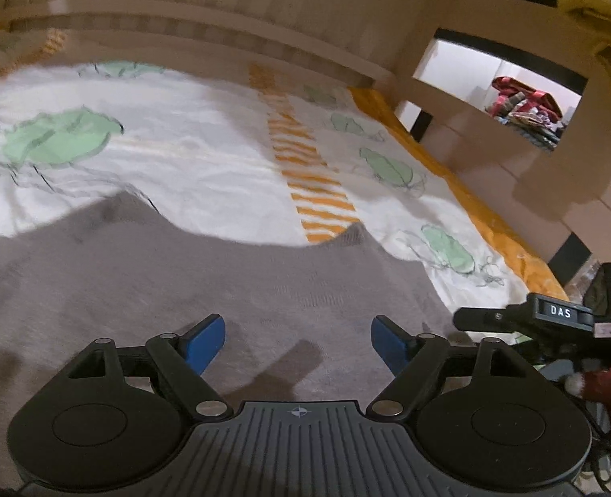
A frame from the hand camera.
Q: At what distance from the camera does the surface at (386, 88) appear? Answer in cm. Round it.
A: Around 110 centimeters.
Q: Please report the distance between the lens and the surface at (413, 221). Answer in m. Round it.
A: It's about 0.46 meters away.
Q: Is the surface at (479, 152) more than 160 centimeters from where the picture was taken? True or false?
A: False
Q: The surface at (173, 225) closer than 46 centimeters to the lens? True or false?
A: True
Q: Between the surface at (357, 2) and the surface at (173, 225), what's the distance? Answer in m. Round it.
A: The distance is about 1.21 meters.
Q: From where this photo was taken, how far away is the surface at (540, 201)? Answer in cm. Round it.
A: Its depth is about 56 centimeters.
